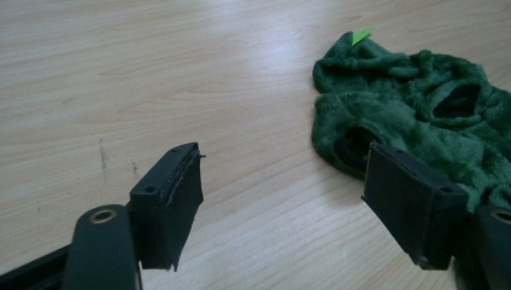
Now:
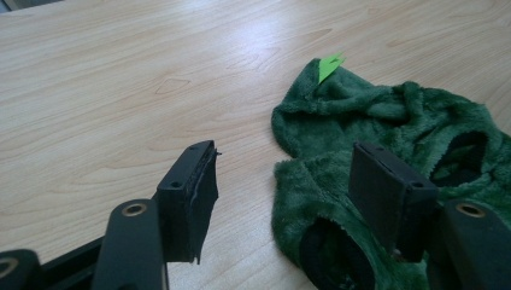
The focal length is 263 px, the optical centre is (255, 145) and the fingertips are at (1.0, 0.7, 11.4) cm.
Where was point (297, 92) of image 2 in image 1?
[333, 53]
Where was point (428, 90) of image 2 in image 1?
[438, 55]
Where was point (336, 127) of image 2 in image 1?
[363, 81]
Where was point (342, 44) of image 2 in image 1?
[371, 26]
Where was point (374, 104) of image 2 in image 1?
[394, 66]
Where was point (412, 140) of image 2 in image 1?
[423, 91]
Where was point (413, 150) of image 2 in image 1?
[423, 98]
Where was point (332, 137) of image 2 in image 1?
[359, 87]
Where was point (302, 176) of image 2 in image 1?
[337, 105]
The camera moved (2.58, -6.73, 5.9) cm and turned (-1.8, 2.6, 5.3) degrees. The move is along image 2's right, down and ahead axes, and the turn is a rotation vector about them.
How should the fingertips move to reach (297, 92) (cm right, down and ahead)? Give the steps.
Match in image 1: (333, 53)
Lens distortion: small
Without the rotation = (333, 53) rotated by (1.8, -2.6, -5.3) degrees = (312, 38)
Shift in y = 38 − 92 = -54 px
Pixels from centre = 38 − 145 = -107 px
Depth = (focal length × move down − pixels from centre × move ahead) ÷ shift = (263 × (-6.73) − (-107) × 5.9) ÷ (-54) = (-1769.99 − (-631.3)) ÷ (-54) = -1138.69 ÷ (-54) = 21.1 cm
Right of the camera = (x − centre x) × depth ÷ focal length = (297 − 255) × 21.1 ÷ 263 = 3.4 cm
Down from the camera = (y − centre y) × depth ÷ focal length = (92 − 145) × 21.1 ÷ 263 = -4.3 cm
Offset = (right, down, depth) − fingertips = (3.4, -4.3, 21.1) − (1.0, 0.7, 11.4) = (2.4, -5.0, 9.7) cm
Between the fingers? no
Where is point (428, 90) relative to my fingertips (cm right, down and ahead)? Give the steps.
Match in image 1: (438, 55)
Lens distortion: small
Without the rotation = (438, 55) rotated by (1.8, -2.6, -5.3) degrees = (414, 33)
Shift in y = 33 − 90 = -57 px
Pixels from centre = 33 − 145 = -112 px
Depth = (focal length × move down − pixels from centre × move ahead) ÷ shift = (263 × (-6.73) − (-112) × 5.9) ÷ (-57) = (-1769.99 − (-660.8)) ÷ (-57) = -1109.19 ÷ (-57) = 19.5 cm
Right of the camera ≈ 13.0 cm
Down from the camera ≈ -4.1 cm
Offset = (right, down, depth) − fingertips = (13.0, -4.1, 19.5) − (1.0, 0.7, 11.4) = (12.0, -4.8, 8.1) cm
Between the fingers? no
